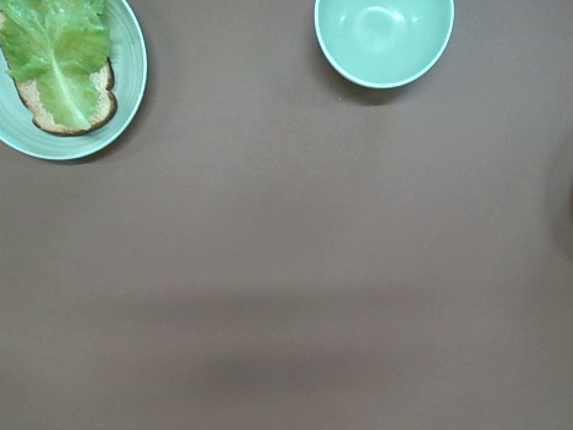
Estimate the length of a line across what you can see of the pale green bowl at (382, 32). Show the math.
Physical span ~ 12.7 cm
Edge pixels: (317, 35), (449, 35)
Apparent span = 449 - 317 = 132 px
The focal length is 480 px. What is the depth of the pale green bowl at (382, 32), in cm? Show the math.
Depth = focal length * physical span / apparent span = 480 * 12.7 / 132 = 46.2 cm
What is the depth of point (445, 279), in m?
0.552
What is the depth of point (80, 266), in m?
0.551
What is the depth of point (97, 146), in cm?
50.6
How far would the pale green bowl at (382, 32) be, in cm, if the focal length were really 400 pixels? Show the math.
Depth = focal length * physical span / apparent span = 400 * 12.7 / 132 = 38.5 cm
